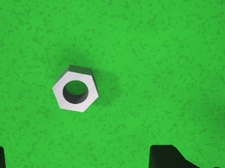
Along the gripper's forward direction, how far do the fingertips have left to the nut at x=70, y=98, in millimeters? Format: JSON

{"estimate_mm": 90}

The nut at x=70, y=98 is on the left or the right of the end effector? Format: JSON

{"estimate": "left"}

